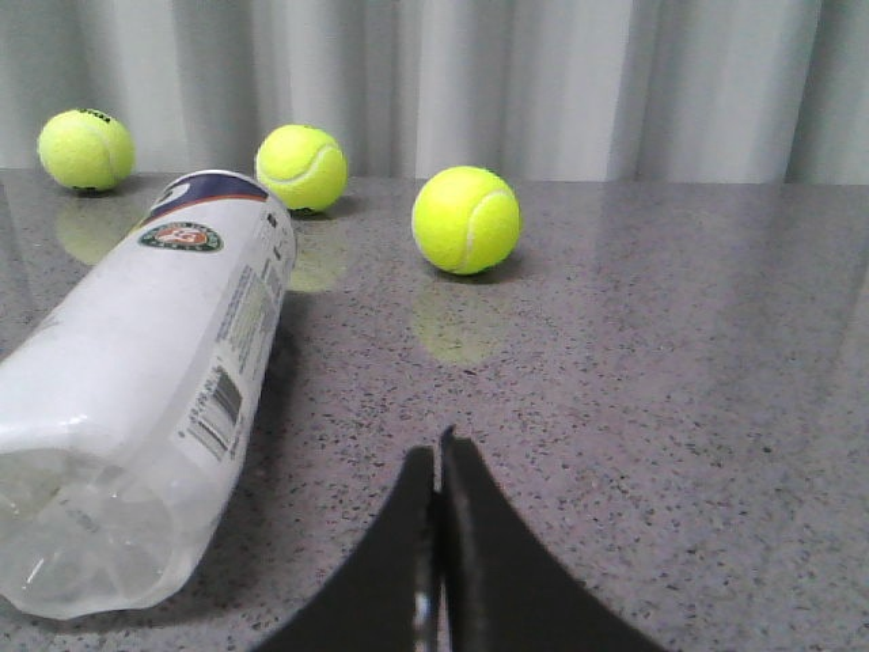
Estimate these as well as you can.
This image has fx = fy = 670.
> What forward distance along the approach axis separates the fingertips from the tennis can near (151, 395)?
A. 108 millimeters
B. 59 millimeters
B
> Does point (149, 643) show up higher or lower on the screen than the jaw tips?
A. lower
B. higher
A
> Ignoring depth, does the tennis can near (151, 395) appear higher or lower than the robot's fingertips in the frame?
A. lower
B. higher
B
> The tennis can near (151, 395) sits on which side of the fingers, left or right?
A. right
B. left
B
